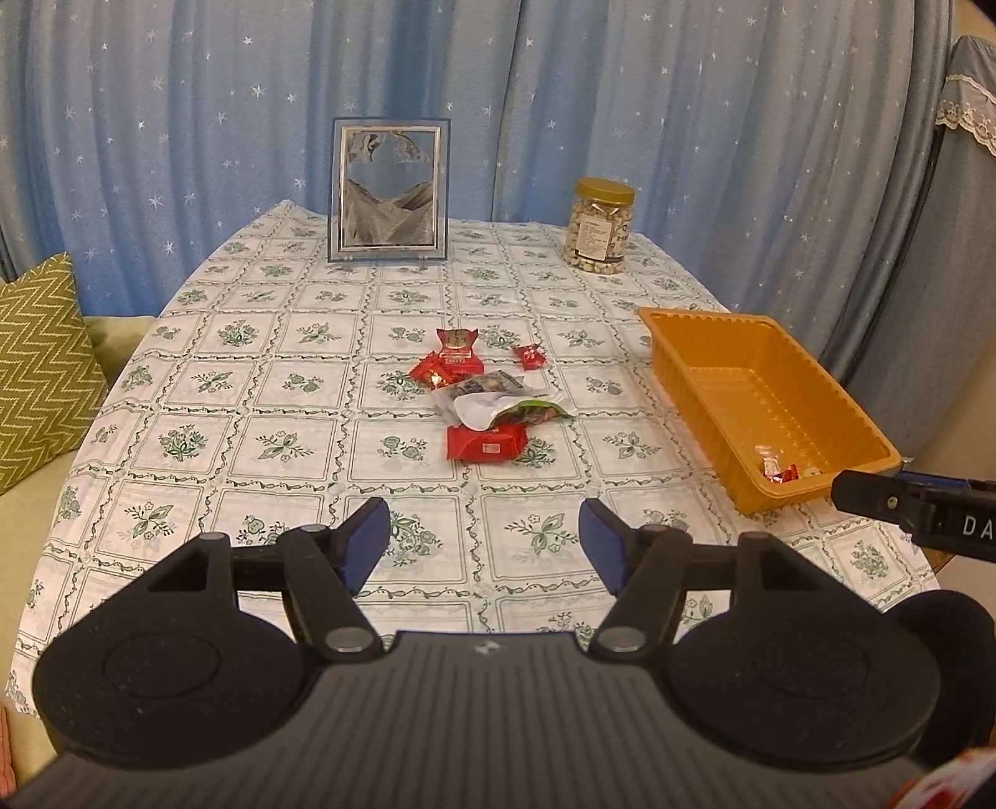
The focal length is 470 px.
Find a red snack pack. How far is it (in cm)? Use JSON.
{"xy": [503, 442], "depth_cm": 35.9}
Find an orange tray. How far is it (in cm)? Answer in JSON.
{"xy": [745, 386], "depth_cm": 50.1}
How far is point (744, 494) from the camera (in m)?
0.33
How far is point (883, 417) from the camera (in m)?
1.02
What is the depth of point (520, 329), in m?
0.54
